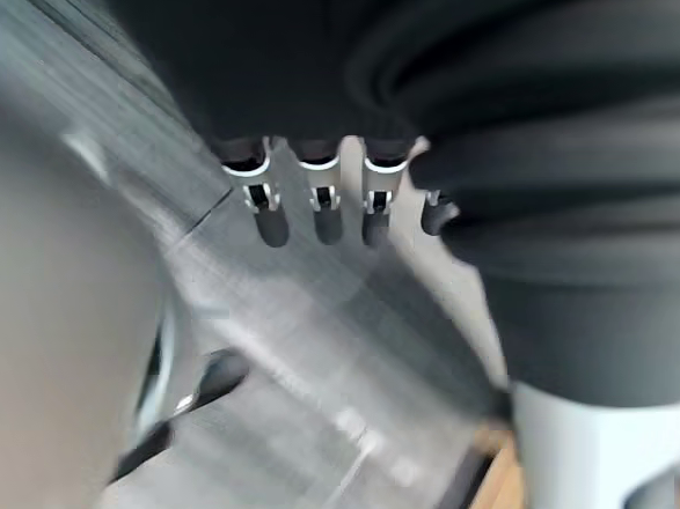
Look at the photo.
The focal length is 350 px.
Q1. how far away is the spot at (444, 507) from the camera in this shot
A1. 24.3 inches

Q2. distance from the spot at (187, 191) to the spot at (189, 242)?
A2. 3.0 inches

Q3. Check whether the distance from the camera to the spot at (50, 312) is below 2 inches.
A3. No

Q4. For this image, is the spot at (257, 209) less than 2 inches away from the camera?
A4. No

